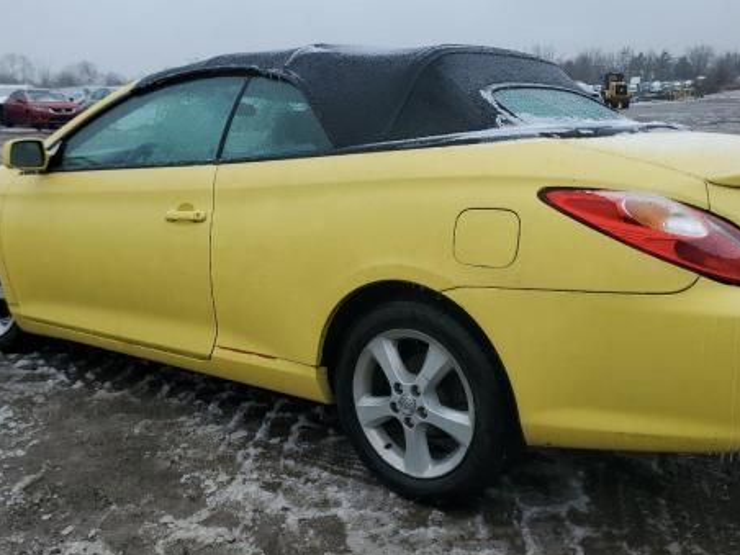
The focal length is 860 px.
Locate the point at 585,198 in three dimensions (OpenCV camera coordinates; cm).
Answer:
(59, -22, 234)

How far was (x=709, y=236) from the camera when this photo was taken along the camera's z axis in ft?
7.30

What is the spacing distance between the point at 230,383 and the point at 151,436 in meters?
0.61

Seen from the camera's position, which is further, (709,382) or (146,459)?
(146,459)

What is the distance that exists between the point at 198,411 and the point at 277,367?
729 millimetres

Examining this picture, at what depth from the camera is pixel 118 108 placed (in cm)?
393

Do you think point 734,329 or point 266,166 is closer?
point 734,329

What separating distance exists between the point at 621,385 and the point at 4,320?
10.9ft

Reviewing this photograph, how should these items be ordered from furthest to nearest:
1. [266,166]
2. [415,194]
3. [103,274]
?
1. [103,274]
2. [266,166]
3. [415,194]

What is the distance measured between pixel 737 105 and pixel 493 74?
4992 cm

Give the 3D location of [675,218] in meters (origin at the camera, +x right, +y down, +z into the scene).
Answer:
(0.81, -0.16, 2.25)

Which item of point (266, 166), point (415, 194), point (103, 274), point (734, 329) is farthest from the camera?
point (103, 274)

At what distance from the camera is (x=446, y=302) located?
262cm

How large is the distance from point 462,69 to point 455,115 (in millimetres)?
285

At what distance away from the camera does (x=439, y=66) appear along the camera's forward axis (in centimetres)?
306

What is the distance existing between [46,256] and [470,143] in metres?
2.20

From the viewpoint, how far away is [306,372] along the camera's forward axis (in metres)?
3.04

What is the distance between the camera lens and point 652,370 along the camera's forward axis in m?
2.26

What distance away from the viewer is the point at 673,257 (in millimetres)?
2217

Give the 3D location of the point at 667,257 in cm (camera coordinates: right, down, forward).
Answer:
(78, -5, 222)

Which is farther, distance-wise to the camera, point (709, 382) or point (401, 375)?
point (401, 375)

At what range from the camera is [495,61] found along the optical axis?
3.36 m

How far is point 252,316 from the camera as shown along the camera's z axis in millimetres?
3160
